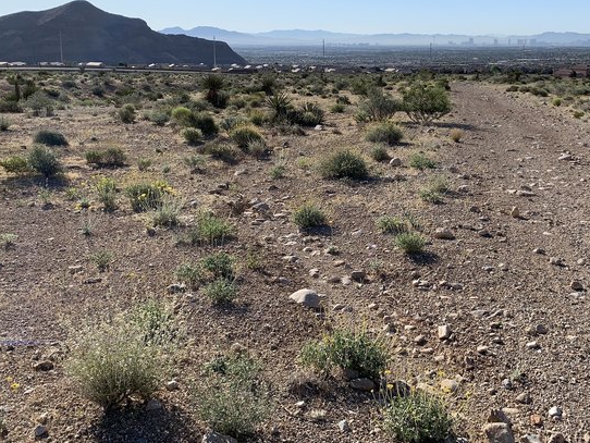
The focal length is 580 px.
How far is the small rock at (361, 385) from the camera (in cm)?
500.0
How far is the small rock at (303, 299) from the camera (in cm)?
678.5
